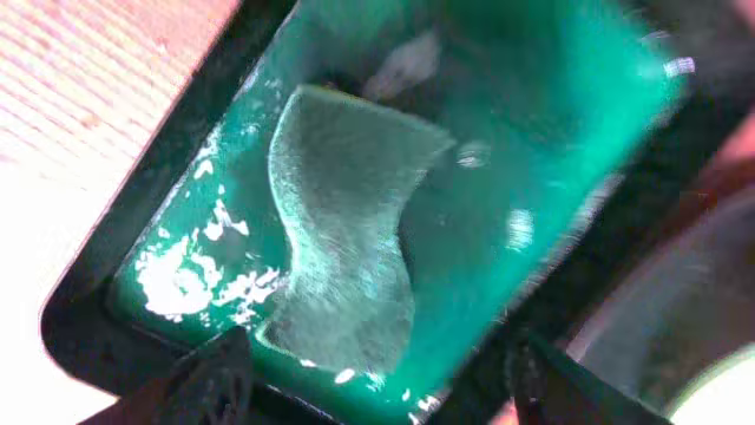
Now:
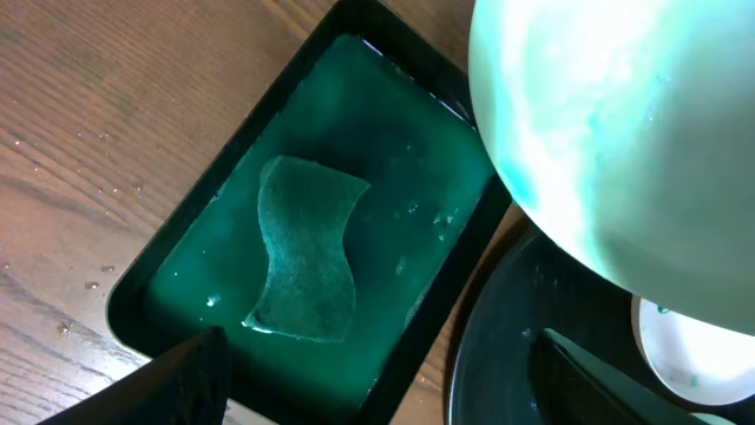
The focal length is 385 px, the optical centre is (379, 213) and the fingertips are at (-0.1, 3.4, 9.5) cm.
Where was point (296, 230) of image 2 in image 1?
[327, 213]
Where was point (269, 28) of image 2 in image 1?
out of view
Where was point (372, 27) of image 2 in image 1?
out of view
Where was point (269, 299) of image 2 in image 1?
[291, 309]
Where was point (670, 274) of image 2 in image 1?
out of view
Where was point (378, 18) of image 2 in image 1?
out of view
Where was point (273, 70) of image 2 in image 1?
out of view
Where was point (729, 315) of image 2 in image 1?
out of view
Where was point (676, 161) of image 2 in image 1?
out of view
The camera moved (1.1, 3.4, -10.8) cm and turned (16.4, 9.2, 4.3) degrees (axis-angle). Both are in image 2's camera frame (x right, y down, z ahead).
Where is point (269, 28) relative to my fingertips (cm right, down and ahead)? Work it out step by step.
In image 1: out of view, so can't triangulate
Depth ≈ 28.2 cm
Right of the camera = (x - centre x) · depth / focal length = (269 - 379) · 28.2 / 385 = -8.1 cm
Down from the camera = (y - centre y) · depth / focal length = (28 - 213) · 28.2 / 385 = -13.6 cm
Offset = (right, down, depth) - fingertips = (-8.1, -13.6, 28.2) - (-0.1, 3.4, 9.5) = (-8.0, -17.0, 18.7) cm
Would closing now pinch that exact spot? no
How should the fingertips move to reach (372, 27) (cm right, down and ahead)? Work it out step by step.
In image 1: out of view, so can't triangulate
Depth ≈ 28.7 cm
Right of the camera = (x - centre x) · depth / focal length = (372 - 379) · 28.7 / 385 = -0.5 cm
Down from the camera = (y - centre y) · depth / focal length = (27 - 213) · 28.7 / 385 = -13.9 cm
Offset = (right, down, depth) - fingertips = (-0.5, -13.9, 28.7) - (-0.1, 3.4, 9.5) = (-0.4, -17.3, 19.2) cm
Would closing now pinch that exact spot? no
